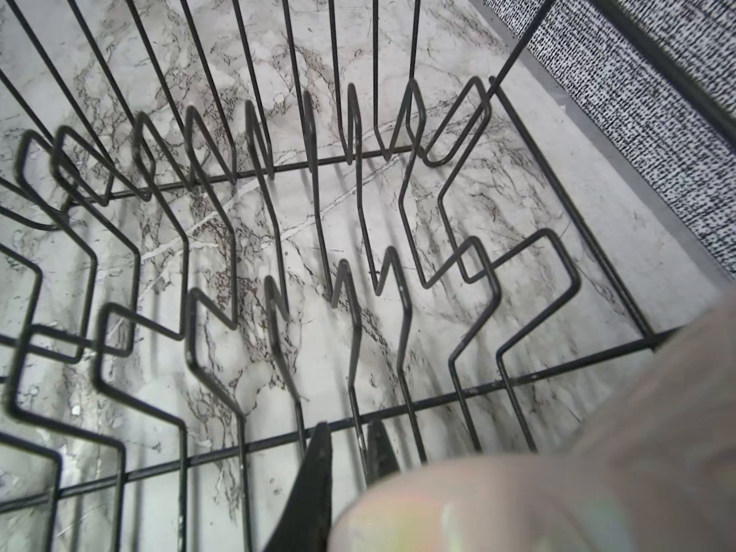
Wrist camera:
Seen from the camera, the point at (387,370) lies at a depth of 17.7 centimetres.
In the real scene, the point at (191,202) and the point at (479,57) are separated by 29.3 centimetres, point to point.
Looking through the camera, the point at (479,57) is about 30.1 centimetres away.
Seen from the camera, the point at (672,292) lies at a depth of 21.5 centimetres.
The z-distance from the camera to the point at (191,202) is 20.8 centimetres.
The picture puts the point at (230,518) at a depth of 14.3 centimetres.
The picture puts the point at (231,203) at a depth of 21.0 centimetres.
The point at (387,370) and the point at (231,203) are 14.9 centimetres apart.
